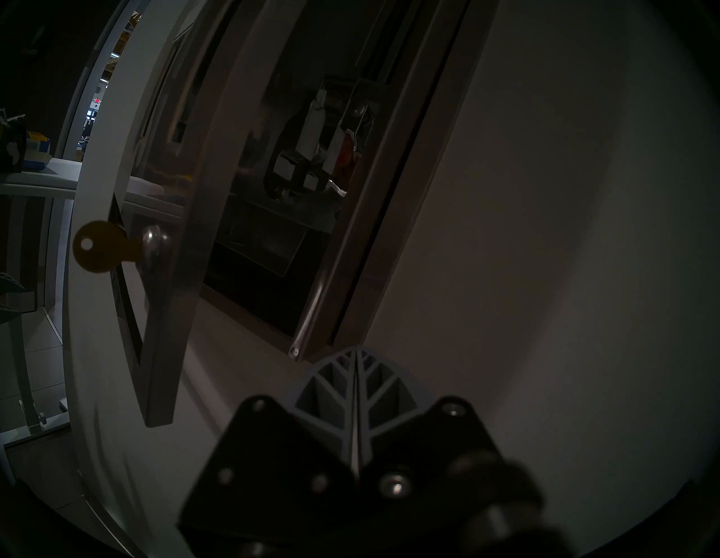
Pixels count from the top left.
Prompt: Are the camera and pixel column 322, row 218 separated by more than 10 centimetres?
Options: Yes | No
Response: Yes

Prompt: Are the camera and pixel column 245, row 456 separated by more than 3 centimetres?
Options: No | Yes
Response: Yes

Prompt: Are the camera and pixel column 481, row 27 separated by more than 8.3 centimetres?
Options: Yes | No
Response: Yes

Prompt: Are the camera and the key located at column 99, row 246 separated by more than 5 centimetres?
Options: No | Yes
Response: Yes

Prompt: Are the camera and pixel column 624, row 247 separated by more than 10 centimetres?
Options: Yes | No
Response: Yes

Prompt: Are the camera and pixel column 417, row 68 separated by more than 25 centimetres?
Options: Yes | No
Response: No

